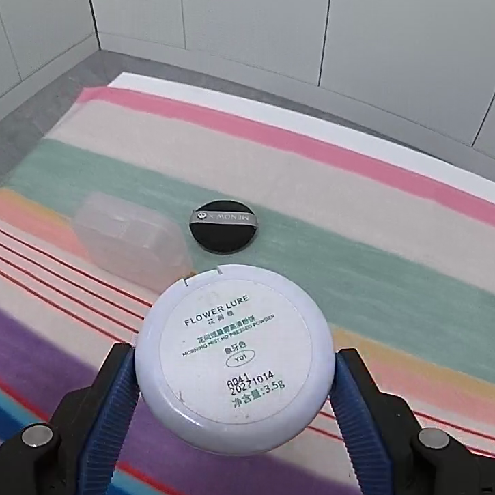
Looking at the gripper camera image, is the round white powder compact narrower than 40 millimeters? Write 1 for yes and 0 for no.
0

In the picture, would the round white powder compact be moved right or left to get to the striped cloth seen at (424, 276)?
Right.

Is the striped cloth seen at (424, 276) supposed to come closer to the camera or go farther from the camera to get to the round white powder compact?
Closer.

